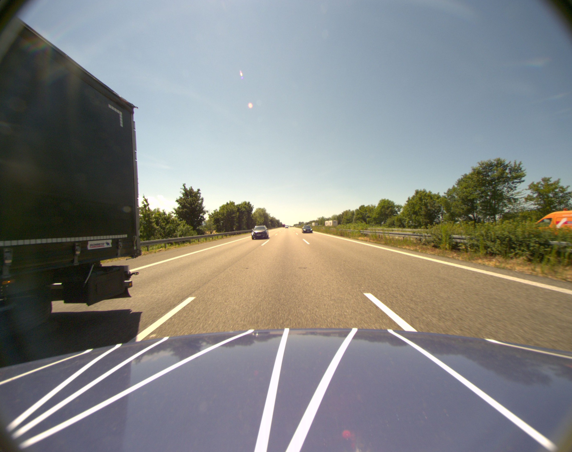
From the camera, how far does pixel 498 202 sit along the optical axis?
94.5 ft

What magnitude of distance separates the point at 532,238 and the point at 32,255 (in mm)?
12168

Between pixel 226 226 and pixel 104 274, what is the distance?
42267 millimetres

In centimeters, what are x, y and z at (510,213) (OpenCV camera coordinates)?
(3456, -220, 3110)

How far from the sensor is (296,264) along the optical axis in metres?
8.42

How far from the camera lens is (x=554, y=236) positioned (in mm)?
6688

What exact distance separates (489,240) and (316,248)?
27.8ft

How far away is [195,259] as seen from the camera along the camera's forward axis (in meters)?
10.6

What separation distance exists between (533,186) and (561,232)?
28.2m

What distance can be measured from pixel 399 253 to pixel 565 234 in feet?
17.1

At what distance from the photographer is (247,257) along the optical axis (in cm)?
1076

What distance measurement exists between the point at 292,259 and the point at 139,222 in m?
6.73

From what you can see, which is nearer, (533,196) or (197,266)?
(197,266)

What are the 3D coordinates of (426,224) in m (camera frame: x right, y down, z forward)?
(29.97, -0.89, 43.12)

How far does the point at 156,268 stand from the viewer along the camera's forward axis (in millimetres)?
8635

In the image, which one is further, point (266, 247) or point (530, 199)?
point (530, 199)

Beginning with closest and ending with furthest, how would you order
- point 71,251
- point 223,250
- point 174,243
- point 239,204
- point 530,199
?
point 71,251 → point 223,250 → point 174,243 → point 530,199 → point 239,204

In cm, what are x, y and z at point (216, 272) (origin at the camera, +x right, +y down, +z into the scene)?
(-261, 163, 742)

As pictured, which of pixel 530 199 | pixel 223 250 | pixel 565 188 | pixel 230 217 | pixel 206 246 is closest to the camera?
pixel 223 250

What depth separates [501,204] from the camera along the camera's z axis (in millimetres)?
28540

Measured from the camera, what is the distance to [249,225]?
2532 inches

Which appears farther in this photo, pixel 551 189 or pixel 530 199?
pixel 530 199

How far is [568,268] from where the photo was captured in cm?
649
